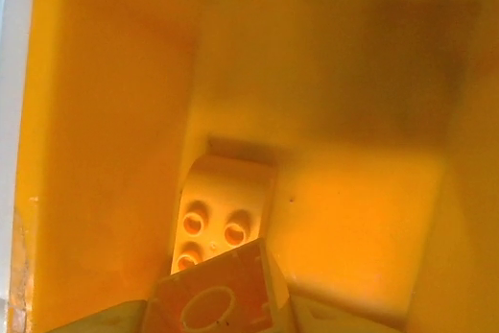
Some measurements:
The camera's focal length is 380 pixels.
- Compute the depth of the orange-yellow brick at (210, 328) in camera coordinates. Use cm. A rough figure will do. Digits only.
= 7
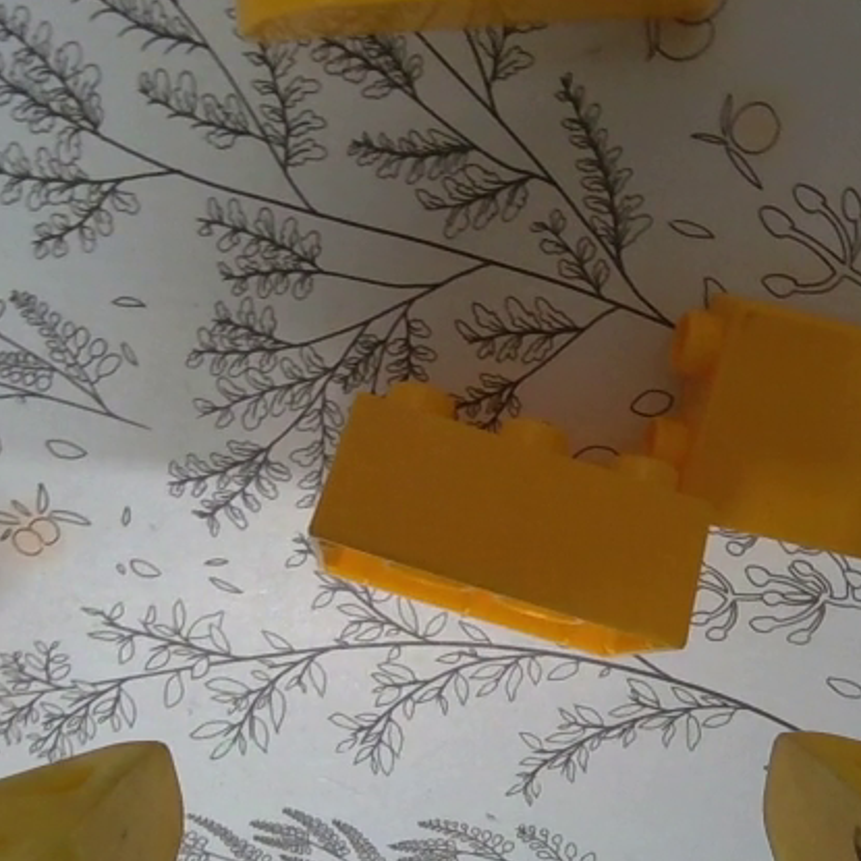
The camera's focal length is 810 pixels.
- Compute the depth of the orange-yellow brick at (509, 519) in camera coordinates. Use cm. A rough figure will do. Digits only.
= 10
